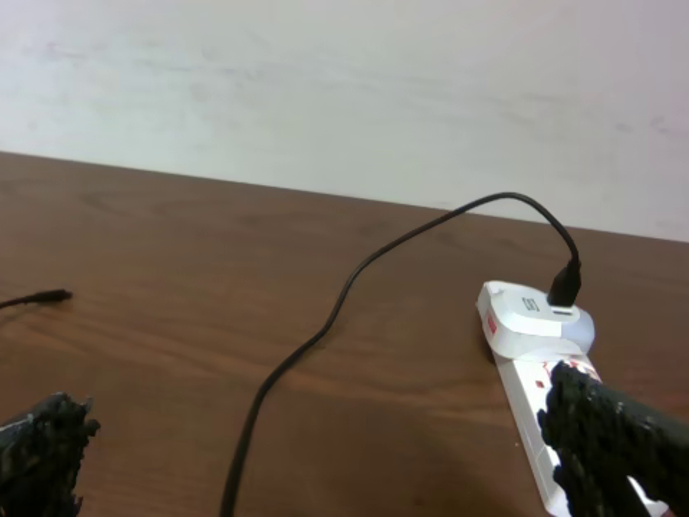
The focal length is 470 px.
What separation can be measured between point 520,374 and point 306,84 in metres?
0.396

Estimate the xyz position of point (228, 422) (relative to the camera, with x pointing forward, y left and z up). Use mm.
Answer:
(291, 74, -105)

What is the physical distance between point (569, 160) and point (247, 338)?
0.447 metres

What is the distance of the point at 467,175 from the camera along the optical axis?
0.595 m

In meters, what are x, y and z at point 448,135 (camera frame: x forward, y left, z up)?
(0.572, -0.123, 0.147)

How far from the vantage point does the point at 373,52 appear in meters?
0.531

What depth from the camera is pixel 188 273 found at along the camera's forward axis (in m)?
0.425

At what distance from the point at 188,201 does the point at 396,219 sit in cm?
25.5

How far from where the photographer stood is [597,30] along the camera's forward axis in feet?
1.693

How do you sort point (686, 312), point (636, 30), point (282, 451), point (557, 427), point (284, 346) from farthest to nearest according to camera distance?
point (636, 30) → point (686, 312) → point (284, 346) → point (282, 451) → point (557, 427)

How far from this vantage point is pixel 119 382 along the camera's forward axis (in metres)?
0.304

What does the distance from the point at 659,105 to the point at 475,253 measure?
26.8 cm

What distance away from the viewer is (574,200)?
1.990 ft

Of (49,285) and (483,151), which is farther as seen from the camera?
(483,151)

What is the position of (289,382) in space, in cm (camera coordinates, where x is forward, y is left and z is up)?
(32.8, 4.0, -8.8)

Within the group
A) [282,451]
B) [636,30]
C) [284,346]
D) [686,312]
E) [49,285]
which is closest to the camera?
[282,451]

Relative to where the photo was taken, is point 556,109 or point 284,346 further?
point 556,109

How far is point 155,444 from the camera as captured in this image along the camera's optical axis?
0.883ft

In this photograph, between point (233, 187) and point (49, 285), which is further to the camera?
point (233, 187)

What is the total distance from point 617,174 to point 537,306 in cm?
34.0

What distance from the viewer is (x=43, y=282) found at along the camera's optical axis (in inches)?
15.12

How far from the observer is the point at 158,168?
61.2 cm

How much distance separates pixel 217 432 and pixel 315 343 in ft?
0.356
